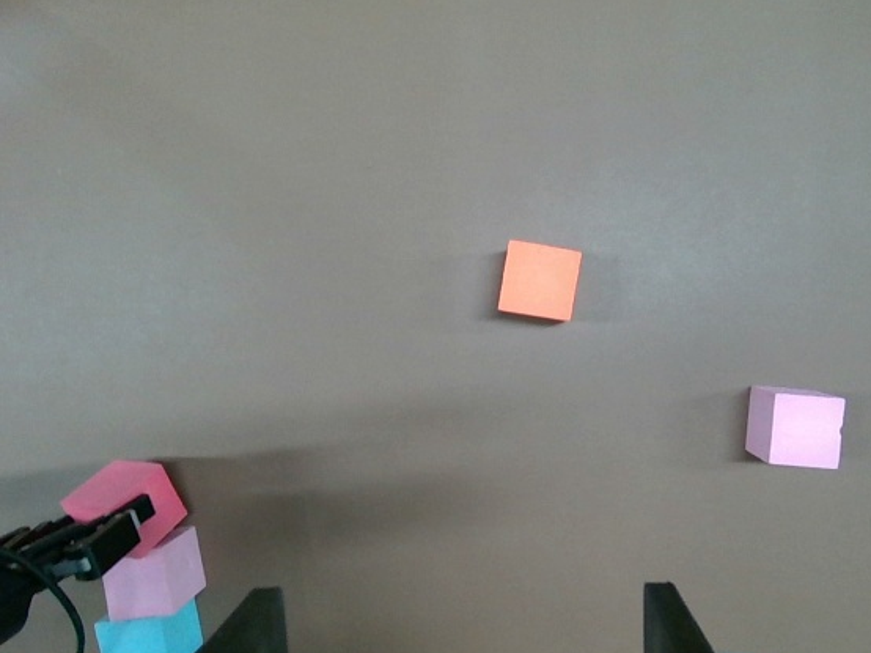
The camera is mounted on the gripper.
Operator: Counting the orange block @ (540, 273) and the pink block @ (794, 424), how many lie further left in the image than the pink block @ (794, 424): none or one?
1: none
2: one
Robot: 2
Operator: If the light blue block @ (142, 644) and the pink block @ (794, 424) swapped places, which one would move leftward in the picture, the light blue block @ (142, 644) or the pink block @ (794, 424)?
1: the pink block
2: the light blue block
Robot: 1
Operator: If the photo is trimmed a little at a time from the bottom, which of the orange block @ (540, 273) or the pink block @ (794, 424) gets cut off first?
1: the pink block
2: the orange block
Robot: 1
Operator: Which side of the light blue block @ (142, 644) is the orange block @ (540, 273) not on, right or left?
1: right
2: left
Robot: 2
